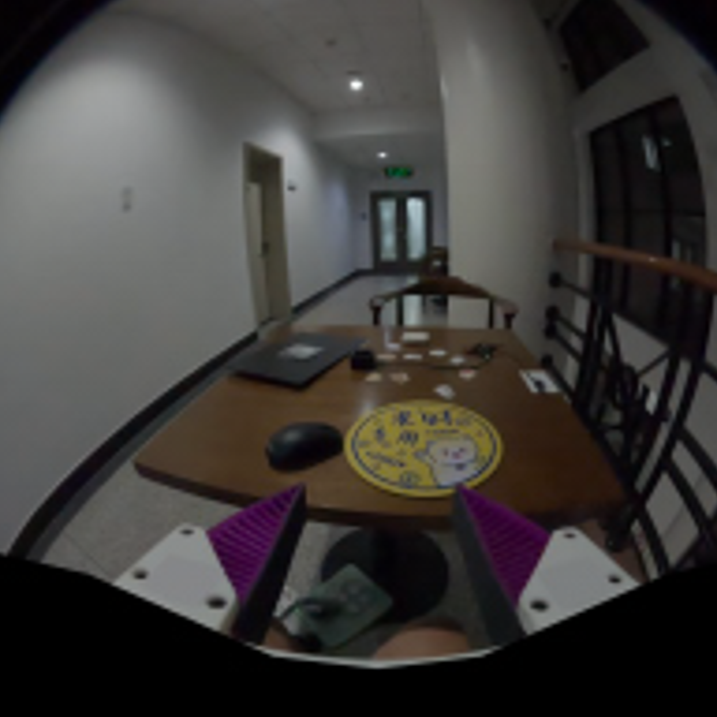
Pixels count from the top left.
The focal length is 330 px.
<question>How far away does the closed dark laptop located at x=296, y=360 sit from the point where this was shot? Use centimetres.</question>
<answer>roughly 73 cm</answer>
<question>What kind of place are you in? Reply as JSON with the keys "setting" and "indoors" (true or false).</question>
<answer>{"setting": "hallway", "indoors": true}</answer>
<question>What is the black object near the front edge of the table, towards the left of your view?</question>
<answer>A computer mouse</answer>
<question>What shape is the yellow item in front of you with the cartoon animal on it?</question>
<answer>Round, like a disc</answer>
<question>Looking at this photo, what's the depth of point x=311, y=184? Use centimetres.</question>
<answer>roughly 446 cm</answer>
